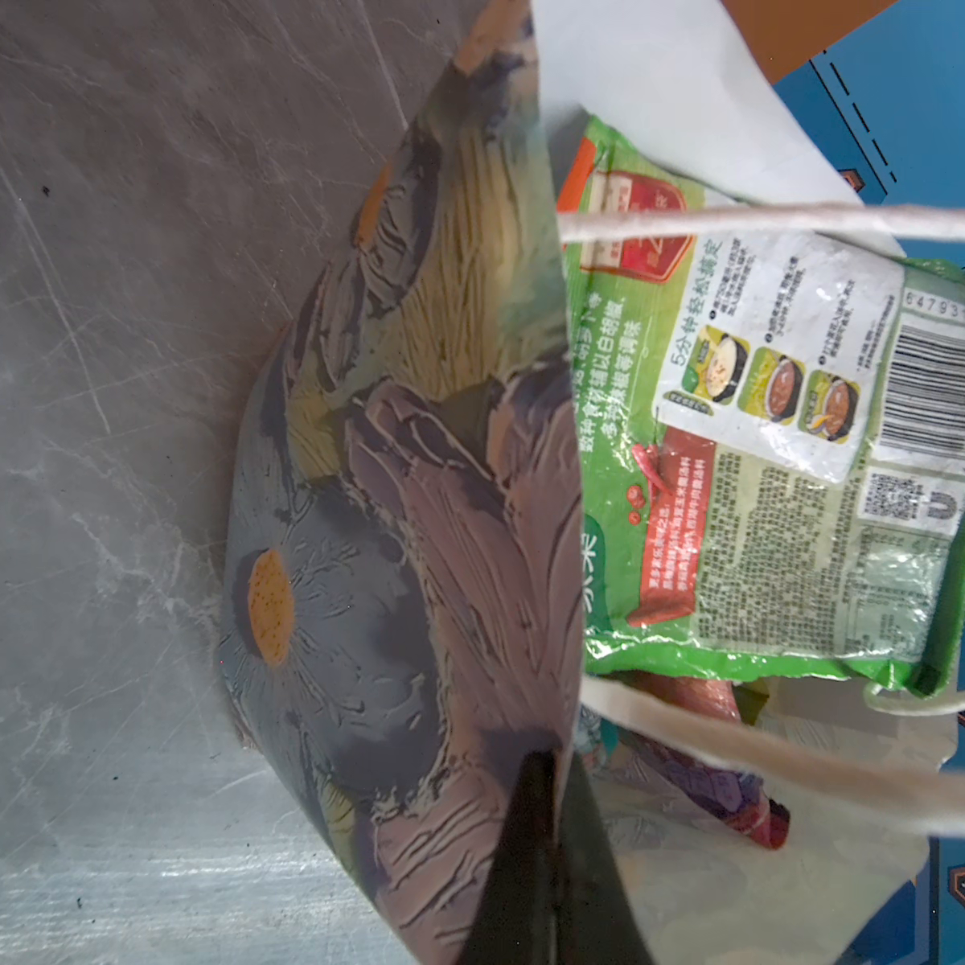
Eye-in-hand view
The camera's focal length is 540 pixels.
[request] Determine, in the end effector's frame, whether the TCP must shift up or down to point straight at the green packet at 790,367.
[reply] up
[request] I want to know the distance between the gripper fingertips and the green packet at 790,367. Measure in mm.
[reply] 117 mm
